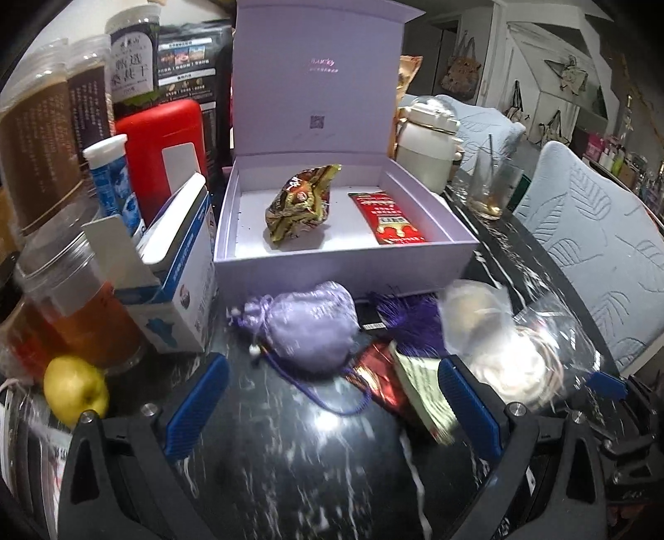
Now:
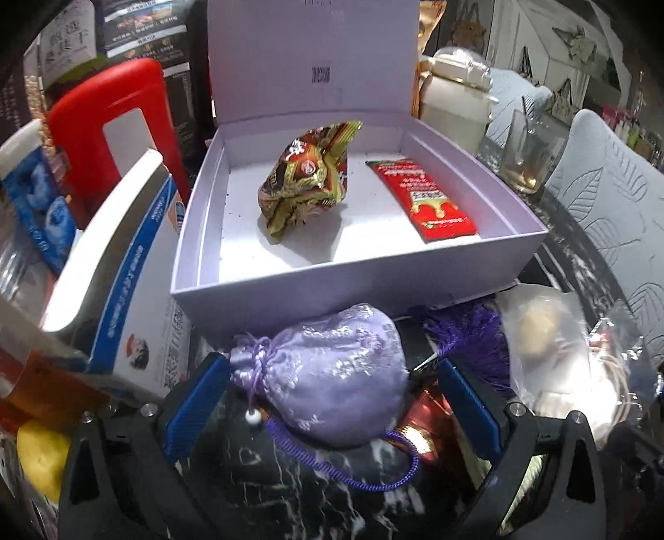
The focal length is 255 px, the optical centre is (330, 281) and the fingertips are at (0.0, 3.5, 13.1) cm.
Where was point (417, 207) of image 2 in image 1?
[382, 228]
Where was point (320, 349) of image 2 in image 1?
[303, 301]
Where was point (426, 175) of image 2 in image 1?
[394, 205]
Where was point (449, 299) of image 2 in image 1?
[398, 291]
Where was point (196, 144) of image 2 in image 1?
[216, 169]
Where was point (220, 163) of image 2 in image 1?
[236, 187]
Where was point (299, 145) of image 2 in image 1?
[296, 180]
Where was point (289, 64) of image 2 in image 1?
[293, 112]
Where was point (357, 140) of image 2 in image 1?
[338, 177]
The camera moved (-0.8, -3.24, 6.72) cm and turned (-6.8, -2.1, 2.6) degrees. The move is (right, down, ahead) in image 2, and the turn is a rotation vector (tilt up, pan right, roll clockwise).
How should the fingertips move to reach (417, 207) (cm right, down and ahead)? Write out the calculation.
Same point in image 1: (382, 228)
Lens distortion: too large to triangulate
Estimated depth ≈ 20.1 cm
Right of the camera ≈ 7.3 cm
Down from the camera ≈ -6.2 cm
Offset = (right, down, depth) − fingertips = (7.3, -6.2, 20.1) − (0.0, 3.5, 13.1) = (7.3, -9.7, 7.0) cm
Between the fingers? no
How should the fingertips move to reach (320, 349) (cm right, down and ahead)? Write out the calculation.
Same point in image 1: (303, 301)
Lens distortion: small
With the camera's turn undone = (303, 301) rotated by (6.8, 2.1, -2.6) degrees = (313, 272)
Disparity in y = 272 − 349 = -77 px
Pixels from centre = 272 − 281 = -9 px
Depth = (focal length × move down − pixels from centre × move ahead) ÷ disparity = (255 × (-3.24) − (-9) × 6.72) ÷ (-77) = (-826.2 − (-60.48)) ÷ (-77) = -765.72 ÷ (-77) = 9.9 cm
Right of the camera = (x − centre x) × depth ÷ focal length = (320 − 330) × 9.9 ÷ 255 = -0.4 cm
Down from the camera = (y − centre y) × depth ÷ focal length = (349 − 281) × 9.9 ÷ 255 = 2.6 cm
Offset = (right, down, depth) − fingertips = (-0.4, 2.6, 9.9) − (0.0, 3.5, 13.1) = (-0.4, -0.9, -3.2) cm
Between the fingers? maybe
